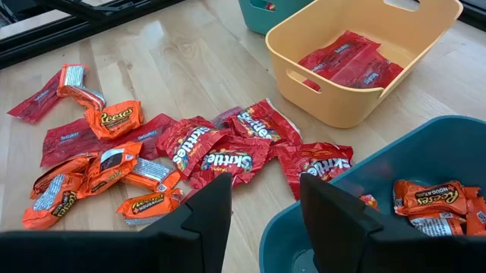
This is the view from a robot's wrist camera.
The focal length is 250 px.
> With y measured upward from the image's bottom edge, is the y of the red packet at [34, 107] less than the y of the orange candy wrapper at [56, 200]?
no
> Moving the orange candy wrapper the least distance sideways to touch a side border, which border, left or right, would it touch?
left
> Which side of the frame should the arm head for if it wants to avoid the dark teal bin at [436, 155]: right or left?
left
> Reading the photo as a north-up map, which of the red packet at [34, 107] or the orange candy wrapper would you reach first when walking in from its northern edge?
the red packet
